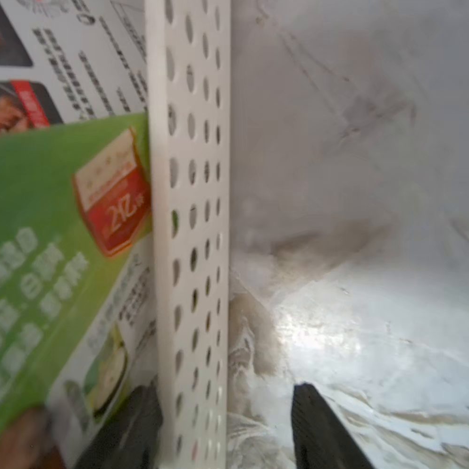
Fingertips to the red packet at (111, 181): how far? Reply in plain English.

The red packet at (111, 181) is located 2.7 inches from the end effector's fingertips.

